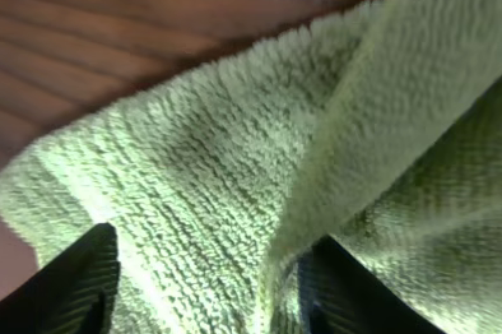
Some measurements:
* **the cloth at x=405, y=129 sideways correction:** 39 mm right
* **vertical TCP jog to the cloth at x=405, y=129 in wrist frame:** 34 mm up
